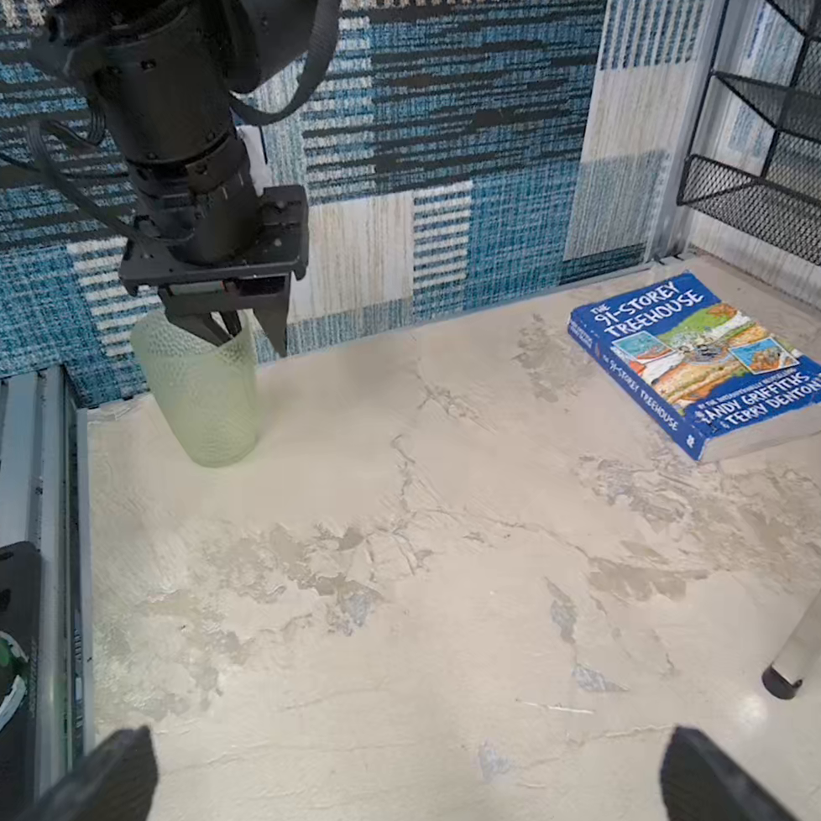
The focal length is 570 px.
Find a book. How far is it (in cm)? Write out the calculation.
Location: (732, 392)
Edge pixels: (598, 302), (796, 436)
Apparent size = sqrt((796 - 598)^2 + (436 - 302)^2) = 239 px
Physical size ≈ 20.2 cm
Depth = focal length * physical size / apparent size = 570 * 20.2 / 239 = 48.2 cm
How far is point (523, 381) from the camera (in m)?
0.504
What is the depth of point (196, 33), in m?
0.235
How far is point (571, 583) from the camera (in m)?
0.349
